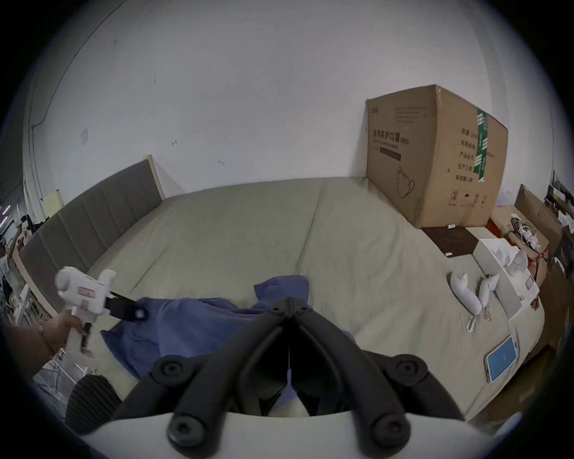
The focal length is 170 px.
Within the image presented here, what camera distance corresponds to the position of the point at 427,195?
16.92 inches

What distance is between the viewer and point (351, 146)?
35.66 inches

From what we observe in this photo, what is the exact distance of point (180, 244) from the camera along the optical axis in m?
0.546

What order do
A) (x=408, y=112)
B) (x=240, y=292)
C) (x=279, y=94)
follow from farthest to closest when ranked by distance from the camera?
(x=279, y=94) > (x=408, y=112) > (x=240, y=292)

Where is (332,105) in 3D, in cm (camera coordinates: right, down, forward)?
(25.8, -71.0, 77.7)

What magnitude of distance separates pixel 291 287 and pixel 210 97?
1.115 m

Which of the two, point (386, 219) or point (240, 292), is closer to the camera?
point (240, 292)

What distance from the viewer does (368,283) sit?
0.345 meters

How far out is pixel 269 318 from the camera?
0.084 metres

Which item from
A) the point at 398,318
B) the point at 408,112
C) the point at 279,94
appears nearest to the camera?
the point at 398,318

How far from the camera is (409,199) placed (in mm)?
534

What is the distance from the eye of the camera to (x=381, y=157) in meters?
0.728

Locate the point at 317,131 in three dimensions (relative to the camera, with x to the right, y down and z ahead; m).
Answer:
(0.174, -0.572, 0.871)

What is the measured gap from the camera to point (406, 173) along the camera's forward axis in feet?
1.738

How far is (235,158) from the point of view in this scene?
97.8 cm

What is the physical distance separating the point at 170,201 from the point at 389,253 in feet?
4.247

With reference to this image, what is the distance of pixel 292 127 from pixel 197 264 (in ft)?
2.825

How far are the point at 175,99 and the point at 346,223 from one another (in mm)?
1268

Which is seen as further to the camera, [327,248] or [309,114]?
[309,114]

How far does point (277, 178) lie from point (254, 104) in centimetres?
48.2

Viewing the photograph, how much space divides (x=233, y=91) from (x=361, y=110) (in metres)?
0.755

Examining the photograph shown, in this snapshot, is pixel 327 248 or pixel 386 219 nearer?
pixel 327 248

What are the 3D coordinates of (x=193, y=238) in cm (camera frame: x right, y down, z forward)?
(-34.9, 3.4, 57.1)
